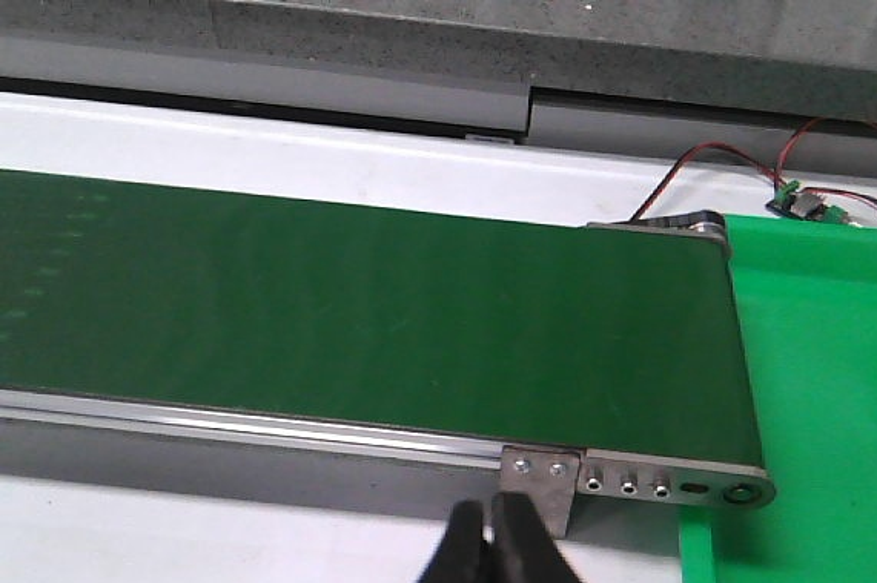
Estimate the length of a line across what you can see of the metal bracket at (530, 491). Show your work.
Physical size ≈ 3.1 cm
Edges: (501, 489), (573, 495)
Size in pixels = √((573 − 501)² + (495 − 489)²) = 72 px
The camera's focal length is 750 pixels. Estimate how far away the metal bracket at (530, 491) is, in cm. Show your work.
Distance from the camera = focal length × physical size ÷ size in pixels = 750 × 3.1 ÷ 72 = 32.3 cm
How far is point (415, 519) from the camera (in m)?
0.368
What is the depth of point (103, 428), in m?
0.319
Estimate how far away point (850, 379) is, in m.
0.411
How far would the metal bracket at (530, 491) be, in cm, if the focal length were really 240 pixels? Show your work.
Distance from the camera = focal length × physical size ÷ size in pixels = 240 × 3.1 ÷ 72 = 10.3 cm
